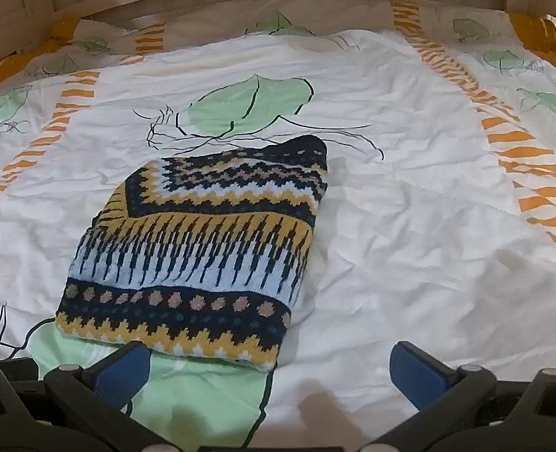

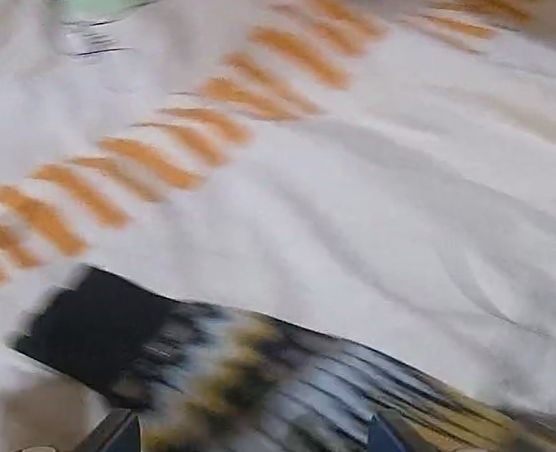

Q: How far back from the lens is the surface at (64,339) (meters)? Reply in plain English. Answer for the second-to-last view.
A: It's 0.261 metres away.
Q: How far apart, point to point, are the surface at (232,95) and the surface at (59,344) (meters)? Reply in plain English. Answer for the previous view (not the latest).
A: They're about 0.524 metres apart.
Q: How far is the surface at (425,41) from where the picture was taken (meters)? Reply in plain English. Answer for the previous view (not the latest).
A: 0.792 metres.
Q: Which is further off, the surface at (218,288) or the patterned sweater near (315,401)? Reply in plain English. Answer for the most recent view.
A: The surface at (218,288), it's more distant.
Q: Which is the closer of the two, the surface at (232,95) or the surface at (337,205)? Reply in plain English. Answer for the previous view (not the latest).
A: The nearer one is the surface at (337,205).
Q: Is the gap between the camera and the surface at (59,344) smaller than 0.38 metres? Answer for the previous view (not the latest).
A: Yes.
